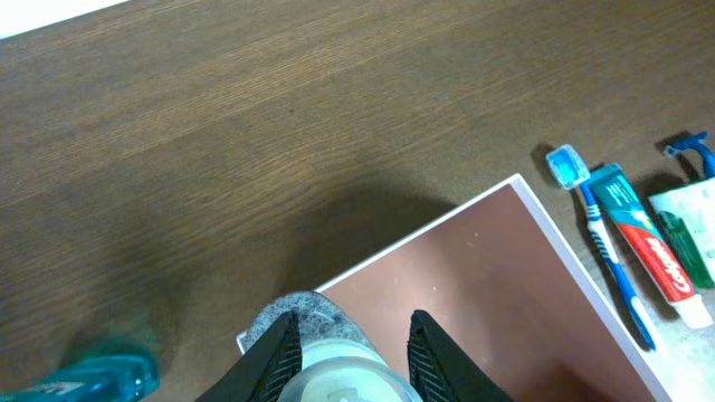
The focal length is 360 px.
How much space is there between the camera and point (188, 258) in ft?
0.932

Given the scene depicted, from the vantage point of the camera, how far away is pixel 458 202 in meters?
0.317

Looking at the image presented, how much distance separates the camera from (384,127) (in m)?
0.328

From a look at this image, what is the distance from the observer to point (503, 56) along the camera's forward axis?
0.360 metres

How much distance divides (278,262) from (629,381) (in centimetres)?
24.5

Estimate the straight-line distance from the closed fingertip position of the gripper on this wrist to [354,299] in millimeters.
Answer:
198

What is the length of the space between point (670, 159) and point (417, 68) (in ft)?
0.857

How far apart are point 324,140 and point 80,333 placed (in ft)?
0.778

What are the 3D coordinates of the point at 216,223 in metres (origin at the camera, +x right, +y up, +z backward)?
(-0.115, -0.018, -0.293)

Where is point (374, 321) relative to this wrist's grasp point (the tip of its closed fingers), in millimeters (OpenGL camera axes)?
(14, -60, -190)

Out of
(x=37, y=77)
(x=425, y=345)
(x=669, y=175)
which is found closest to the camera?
(x=425, y=345)

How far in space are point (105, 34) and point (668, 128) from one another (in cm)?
54.5

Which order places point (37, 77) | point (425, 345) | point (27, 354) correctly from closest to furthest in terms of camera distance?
point (425, 345) → point (27, 354) → point (37, 77)

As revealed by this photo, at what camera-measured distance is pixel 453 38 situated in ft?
1.181

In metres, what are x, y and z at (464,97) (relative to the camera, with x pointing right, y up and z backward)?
(0.100, 0.099, -0.344)

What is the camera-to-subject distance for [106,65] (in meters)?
0.318

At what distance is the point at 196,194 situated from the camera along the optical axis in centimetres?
29.7

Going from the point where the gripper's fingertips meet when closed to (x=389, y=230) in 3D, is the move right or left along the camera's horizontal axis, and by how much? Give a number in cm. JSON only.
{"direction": "right", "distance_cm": 2.7}

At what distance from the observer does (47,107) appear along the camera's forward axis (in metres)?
0.304

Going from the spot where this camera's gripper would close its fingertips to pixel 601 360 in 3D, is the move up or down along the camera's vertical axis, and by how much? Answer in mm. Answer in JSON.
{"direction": "down", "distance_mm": 68}

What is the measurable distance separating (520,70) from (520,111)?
45mm

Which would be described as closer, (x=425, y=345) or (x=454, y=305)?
(x=425, y=345)

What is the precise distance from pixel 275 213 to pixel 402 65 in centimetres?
18.5

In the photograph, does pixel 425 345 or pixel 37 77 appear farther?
pixel 37 77

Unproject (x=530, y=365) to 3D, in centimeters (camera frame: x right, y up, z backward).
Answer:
(13.7, -13.0, -28.7)

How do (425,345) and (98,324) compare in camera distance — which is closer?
(425,345)

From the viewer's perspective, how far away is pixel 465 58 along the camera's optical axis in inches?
13.98
